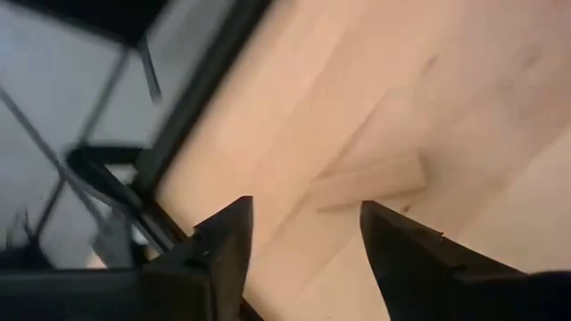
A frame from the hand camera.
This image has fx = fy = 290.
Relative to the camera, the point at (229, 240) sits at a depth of 7.1 cm.
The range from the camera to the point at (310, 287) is 22.6 cm.
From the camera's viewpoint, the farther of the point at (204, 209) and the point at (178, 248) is the point at (204, 209).
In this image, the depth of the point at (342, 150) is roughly 21.2 cm.
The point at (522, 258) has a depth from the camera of 17.3 cm.
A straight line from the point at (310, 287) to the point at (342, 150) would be 11.0 cm long.
